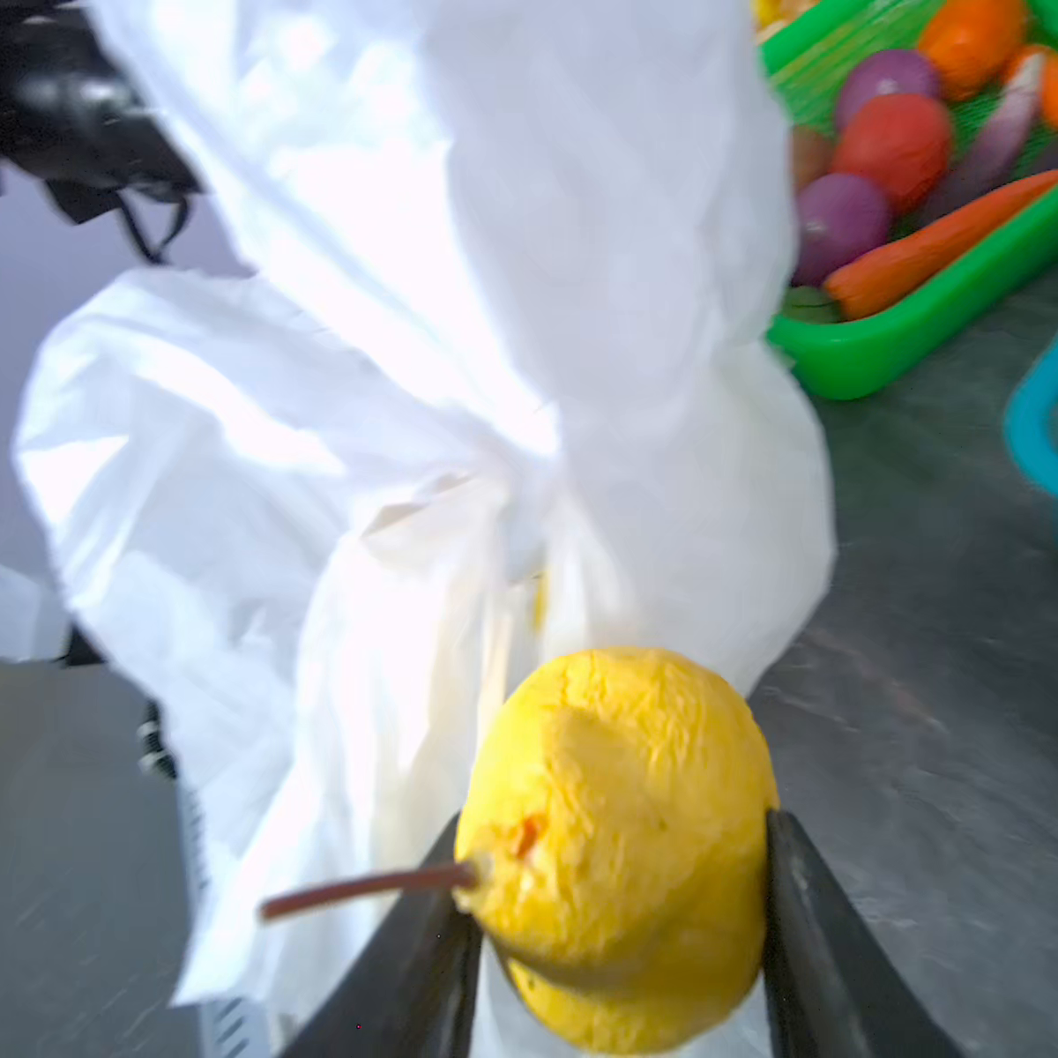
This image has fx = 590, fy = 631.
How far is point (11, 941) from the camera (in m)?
0.429
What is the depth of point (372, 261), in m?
0.090
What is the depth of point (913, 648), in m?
0.317
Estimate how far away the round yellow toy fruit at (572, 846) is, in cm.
7.9
